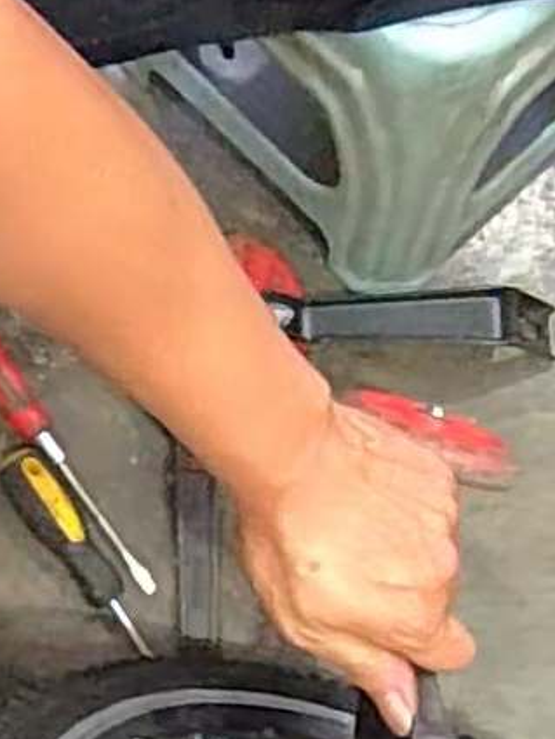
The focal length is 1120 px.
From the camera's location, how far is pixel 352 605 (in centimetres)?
45.8

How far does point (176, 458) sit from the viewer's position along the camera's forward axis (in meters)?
0.70

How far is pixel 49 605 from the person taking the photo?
0.68 m

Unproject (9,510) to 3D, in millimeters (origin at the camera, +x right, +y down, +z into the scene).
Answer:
(-162, 85, 690)

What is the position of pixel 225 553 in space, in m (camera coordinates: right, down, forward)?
(-0.032, 0.113, 0.693)

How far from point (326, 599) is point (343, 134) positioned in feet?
0.90

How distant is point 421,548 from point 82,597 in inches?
10.90

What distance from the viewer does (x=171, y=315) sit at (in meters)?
0.37

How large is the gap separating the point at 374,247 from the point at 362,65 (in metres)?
0.15

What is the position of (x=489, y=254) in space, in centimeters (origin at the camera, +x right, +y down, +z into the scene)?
(14.4, -7.8, 75.3)

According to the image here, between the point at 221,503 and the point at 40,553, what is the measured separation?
0.368ft

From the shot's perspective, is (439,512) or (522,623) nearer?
(439,512)

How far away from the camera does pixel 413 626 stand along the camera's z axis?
0.47m

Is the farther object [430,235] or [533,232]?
[533,232]

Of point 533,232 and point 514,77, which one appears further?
point 533,232

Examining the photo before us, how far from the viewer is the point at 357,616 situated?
0.46 m

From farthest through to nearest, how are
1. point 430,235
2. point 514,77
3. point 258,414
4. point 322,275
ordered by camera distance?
1. point 322,275
2. point 430,235
3. point 514,77
4. point 258,414

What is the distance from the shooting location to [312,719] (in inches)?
24.50

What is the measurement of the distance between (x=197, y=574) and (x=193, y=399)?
12.05 inches

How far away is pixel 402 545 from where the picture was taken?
0.47 metres

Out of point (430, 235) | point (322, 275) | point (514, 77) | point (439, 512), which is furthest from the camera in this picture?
point (322, 275)

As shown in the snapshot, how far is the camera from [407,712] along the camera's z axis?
47.3 cm

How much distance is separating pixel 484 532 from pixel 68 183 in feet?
1.53
